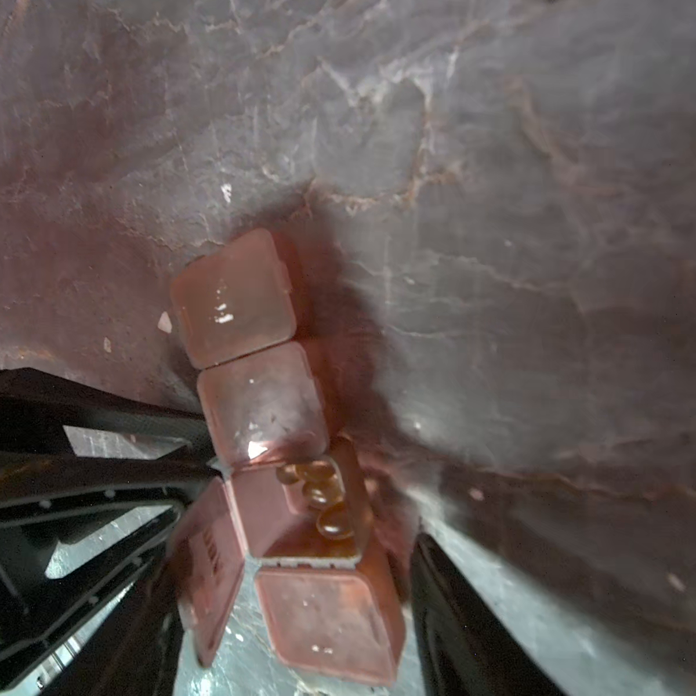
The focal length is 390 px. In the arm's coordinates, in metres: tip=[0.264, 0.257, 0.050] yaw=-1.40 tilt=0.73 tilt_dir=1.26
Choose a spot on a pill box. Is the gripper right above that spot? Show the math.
Pill box: at (255, 409)
Going straight down, the gripper lands at: (316, 536)
Offset right in the image ≈ -0.019 m
Offset up in the image ≈ 0.030 m
Image right, in the arm's axes = (cos(yaw), sin(yaw)) = (cos(-1.40), sin(-1.40)) = (0.170, -0.985)
Image up, in the arm's axes = (-sin(yaw), cos(yaw)) = (0.985, 0.170)
Move = offset right × image right + offset up × image up = -0.019 × (0.170, -0.985) + 0.030 × (0.985, 0.170) = (0.026, 0.024) m
New position = tip + move = (0.264, 0.257) + (0.026, 0.024) = (0.290, 0.281) m
Distance to move = √(0.026² + 0.024²) = 0.035 m
Lined up (within 0.02 m)? 0.035 ≥ 0.02, so no
